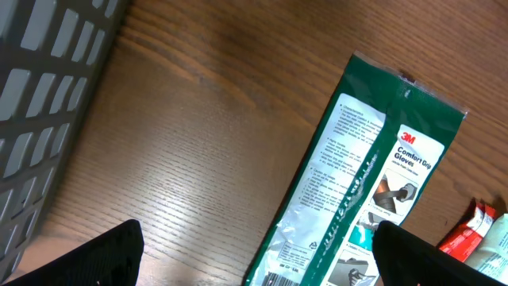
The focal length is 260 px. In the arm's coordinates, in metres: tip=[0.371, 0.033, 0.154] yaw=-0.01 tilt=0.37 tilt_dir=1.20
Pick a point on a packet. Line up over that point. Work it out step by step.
Packet: pixel (459, 245)
Spot straight below the gripper: (232, 160)
Error right in the picture ≈ 0.253 m
Error up in the picture ≈ -0.097 m
Picture right, in the arm's axes = (cos(yaw), sin(yaw)) = (cos(-0.01), sin(-0.01)) = (1.000, -0.010)
Picture up, in the arm's axes = (-sin(yaw), cos(yaw)) = (0.010, 1.000)
Move = error right · picture right + error up · picture up = 0.253 · (1.000, -0.010) + (-0.097) · (0.010, 1.000) = (0.252, -0.100) m
Target = tip + move = (0.371, 0.033) + (0.252, -0.100) = (0.623, -0.067) m
Distance to move = √(0.252² + (-0.100)²) = 0.271 m
Lined up already (within 0.02 m)? 0.271 ≥ 0.02, so no
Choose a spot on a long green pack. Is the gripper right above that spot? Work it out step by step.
Long green pack: pixel (386, 130)
Spot straight below the gripper: (232, 160)
Error right in the picture ≈ 0.151 m
Error up in the picture ≈ 0.031 m
Picture right, in the arm's axes = (cos(yaw), sin(yaw)) = (cos(-0.01), sin(-0.01)) = (1.000, -0.010)
Picture up, in the arm's axes = (-sin(yaw), cos(yaw)) = (0.010, 1.000)
Move = error right · picture right + error up · picture up = 0.151 · (1.000, -0.010) + 0.031 · (0.010, 1.000) = (0.151, 0.029) m
Target = tip + move = (0.371, 0.033) + (0.151, 0.029) = (0.522, 0.062) m
Distance to move = √(0.151² + 0.029²) = 0.154 m
Lined up (within 0.02 m)? 0.154 ≥ 0.02, so no
